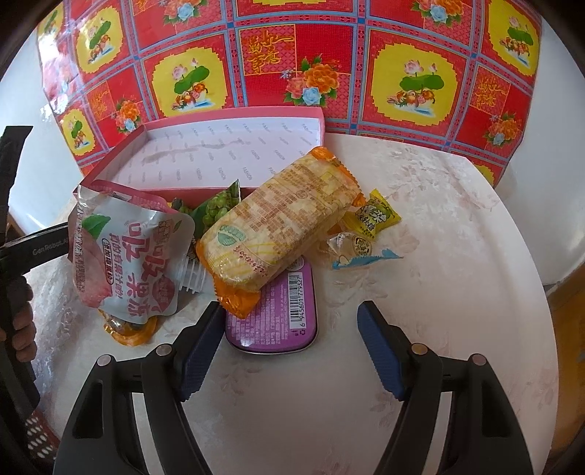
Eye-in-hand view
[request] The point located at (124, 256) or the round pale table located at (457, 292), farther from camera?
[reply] Comparing the round pale table located at (457, 292) and the point located at (124, 256), the more distant object is the round pale table.
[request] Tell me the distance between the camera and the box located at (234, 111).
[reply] By my estimate, the box located at (234, 111) is 0.256 meters from the camera.
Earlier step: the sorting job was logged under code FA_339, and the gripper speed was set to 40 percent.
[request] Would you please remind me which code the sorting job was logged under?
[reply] The sorting job was logged under code FA_339.
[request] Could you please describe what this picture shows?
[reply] Two black gripper fingers reach over a pale table holding a pile of snack packets and other small items, with a bright red floral-patterned cloth behind it.
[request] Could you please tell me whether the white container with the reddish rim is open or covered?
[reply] Open at the top
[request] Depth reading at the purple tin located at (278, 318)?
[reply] The depth at the purple tin located at (278, 318) is 0.104 meters.
